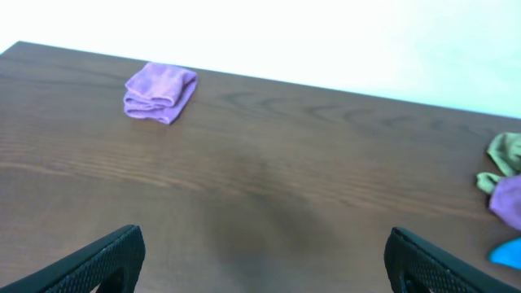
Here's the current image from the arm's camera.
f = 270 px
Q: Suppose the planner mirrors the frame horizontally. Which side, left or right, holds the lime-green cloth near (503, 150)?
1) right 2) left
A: 2)
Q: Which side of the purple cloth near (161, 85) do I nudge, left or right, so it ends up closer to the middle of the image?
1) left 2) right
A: 1)
